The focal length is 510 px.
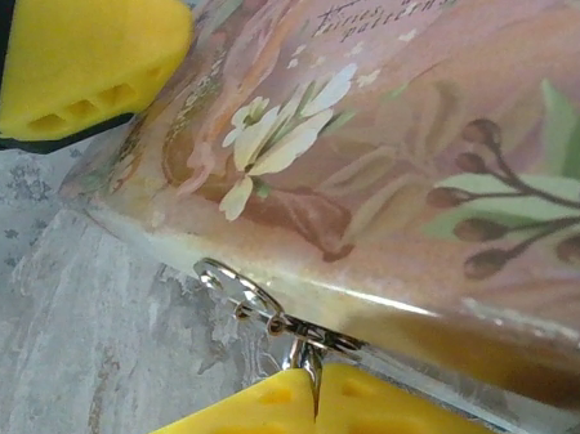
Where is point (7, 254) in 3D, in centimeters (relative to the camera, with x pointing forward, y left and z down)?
(56.6, 31.2, 4.1)

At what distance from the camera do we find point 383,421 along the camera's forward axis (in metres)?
0.072

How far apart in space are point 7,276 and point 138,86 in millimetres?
511

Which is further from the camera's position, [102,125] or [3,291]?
[3,291]

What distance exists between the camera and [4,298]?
19.37 inches

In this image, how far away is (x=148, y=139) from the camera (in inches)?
5.72

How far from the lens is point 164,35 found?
150 millimetres

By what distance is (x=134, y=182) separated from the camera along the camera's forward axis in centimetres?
13.3

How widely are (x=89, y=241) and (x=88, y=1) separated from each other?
0.296 metres

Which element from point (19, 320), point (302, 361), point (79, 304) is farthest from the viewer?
point (19, 320)

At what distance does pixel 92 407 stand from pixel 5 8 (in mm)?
195

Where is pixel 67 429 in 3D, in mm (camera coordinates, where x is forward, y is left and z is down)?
(261, 113, 108)

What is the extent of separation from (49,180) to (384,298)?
1.920 feet

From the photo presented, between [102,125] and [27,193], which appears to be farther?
[27,193]

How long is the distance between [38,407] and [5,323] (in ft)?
0.568

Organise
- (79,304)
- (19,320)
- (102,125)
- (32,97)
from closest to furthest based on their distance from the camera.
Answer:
1. (32,97)
2. (102,125)
3. (79,304)
4. (19,320)

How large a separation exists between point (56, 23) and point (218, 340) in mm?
134

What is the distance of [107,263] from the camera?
1.168 ft

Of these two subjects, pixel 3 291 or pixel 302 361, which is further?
pixel 3 291

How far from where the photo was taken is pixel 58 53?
0.455ft

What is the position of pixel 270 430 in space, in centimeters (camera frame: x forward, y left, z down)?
(7.2, 0.3, 3.0)

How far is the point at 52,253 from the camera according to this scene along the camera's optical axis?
46.6 cm

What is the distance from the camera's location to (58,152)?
568 mm
